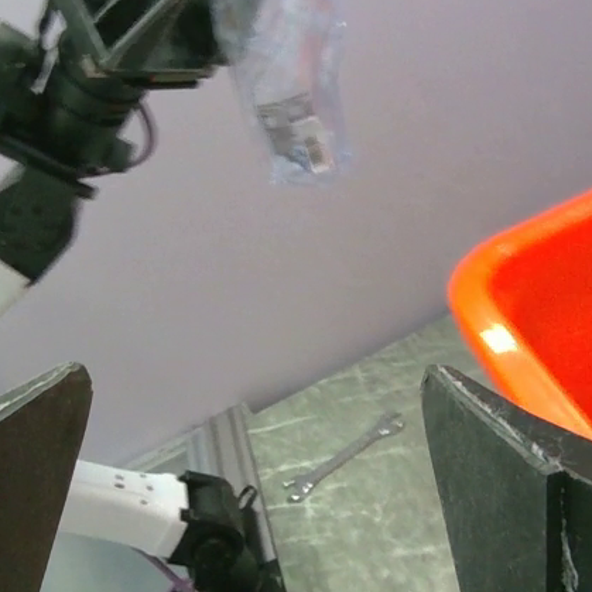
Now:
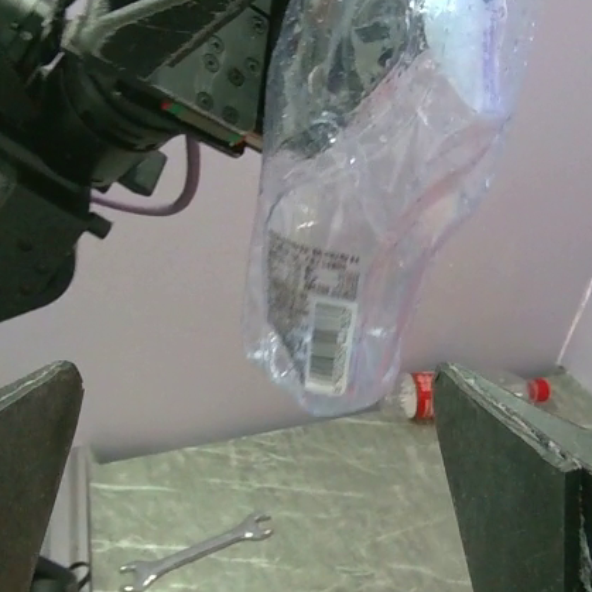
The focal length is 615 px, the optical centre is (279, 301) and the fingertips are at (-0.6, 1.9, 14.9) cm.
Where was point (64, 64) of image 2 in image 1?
[51, 80]
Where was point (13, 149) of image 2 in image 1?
[24, 147]
